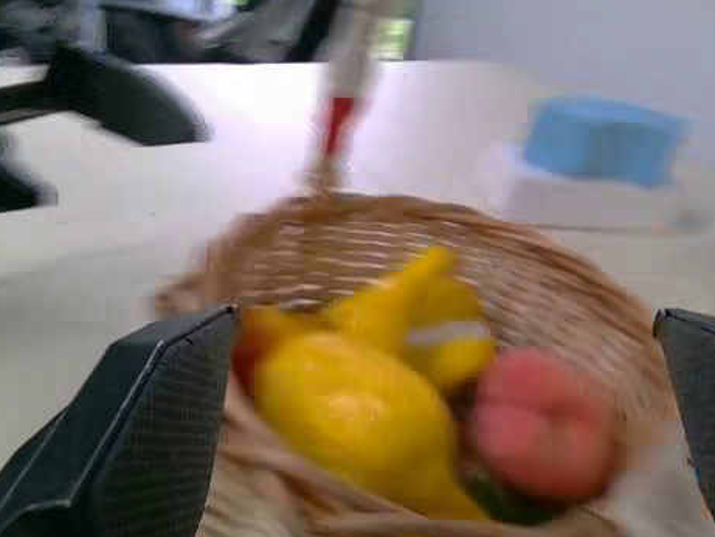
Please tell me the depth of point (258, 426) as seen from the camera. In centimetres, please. 15.9 centimeters.
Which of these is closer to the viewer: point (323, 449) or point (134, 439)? Point (134, 439).
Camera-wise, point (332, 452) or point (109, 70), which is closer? Point (332, 452).
